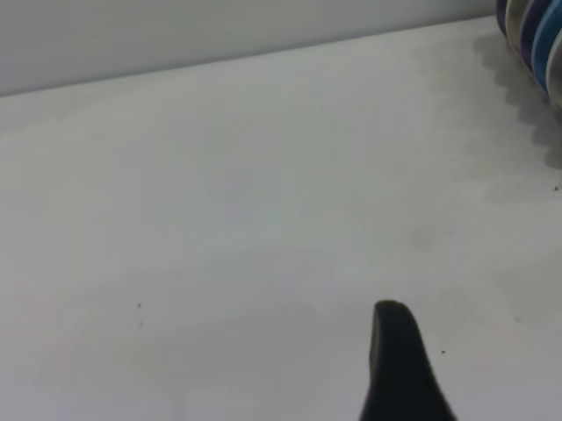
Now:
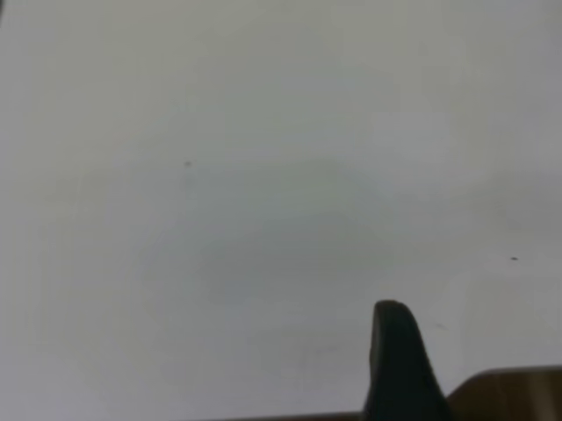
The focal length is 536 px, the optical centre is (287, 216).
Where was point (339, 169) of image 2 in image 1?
[279, 293]
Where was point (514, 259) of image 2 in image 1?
[442, 352]
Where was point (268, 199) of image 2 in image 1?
[217, 331]
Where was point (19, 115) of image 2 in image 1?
out of view
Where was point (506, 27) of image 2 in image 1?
[402, 148]
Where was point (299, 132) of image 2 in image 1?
[239, 263]
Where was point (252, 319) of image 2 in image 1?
out of view
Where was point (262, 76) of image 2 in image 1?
[198, 216]
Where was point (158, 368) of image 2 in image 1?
out of view
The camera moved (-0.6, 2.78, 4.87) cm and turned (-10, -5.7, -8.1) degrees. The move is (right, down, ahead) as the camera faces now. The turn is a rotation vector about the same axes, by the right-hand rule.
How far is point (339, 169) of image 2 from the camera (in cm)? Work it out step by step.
In image 1: (279, 293)
Lens distortion: small
Corrected for the turn = (279, 293) rotated by (10, 5.7, 8.1) degrees = (328, 201)
Disparity in y = 201 - 169 = 32 px
Pixels from centre = 201 - 216 = -15 px
Depth = (focal length · move down - pixels from centre · move ahead) / disparity = (536 · 2.78 - (-15) · 4.87) / 32 = (1490.08 - (-73.05)) / 32 = 1563.13 / 32 = 48.8 cm
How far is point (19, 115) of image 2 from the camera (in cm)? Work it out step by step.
In image 1: out of view, so can't triangulate
Depth ≈ 52.6 cm
